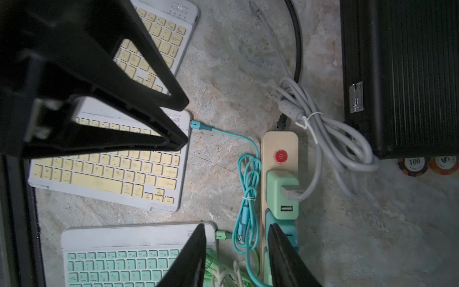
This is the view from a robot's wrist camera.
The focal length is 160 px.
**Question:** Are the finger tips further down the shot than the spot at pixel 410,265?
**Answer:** No.

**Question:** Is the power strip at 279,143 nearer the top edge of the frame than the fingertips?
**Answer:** Yes.

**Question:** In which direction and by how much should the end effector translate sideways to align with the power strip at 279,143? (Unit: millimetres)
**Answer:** Around 59 mm right.

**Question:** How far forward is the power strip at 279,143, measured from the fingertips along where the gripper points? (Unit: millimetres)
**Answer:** Approximately 127 mm.

